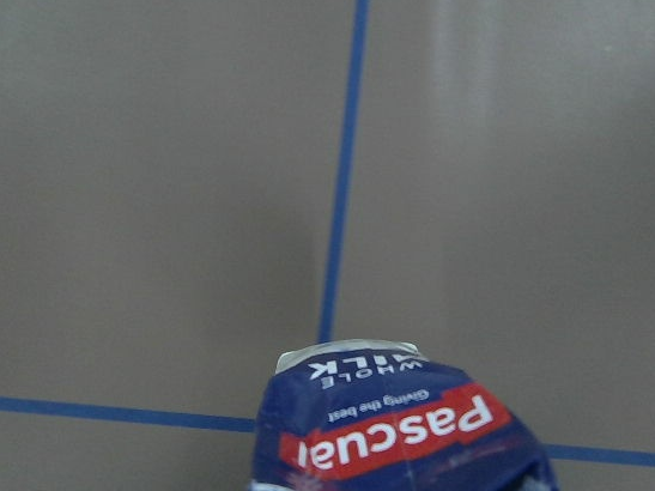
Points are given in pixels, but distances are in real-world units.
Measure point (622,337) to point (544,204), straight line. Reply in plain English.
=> About 11.2 centimetres apart.
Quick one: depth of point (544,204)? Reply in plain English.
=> I'd estimate 40.2 centimetres.
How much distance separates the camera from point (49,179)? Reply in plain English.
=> About 40.4 centimetres.
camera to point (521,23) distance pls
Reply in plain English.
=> I'd estimate 41.0 centimetres.
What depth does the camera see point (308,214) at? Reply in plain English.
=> Estimated at 39.9 centimetres.
